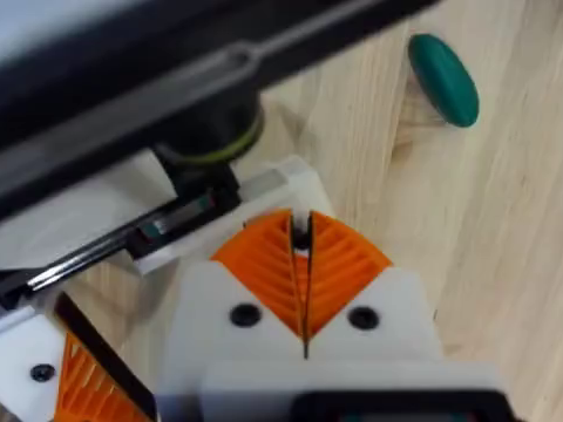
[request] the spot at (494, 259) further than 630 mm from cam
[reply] no
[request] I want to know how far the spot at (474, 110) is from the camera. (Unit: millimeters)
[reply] 357
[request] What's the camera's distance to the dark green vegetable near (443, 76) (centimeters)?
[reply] 34.2
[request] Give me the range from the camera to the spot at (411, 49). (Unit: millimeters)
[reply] 348
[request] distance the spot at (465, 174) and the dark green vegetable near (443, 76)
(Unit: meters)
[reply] 0.108
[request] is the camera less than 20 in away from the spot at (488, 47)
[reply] yes
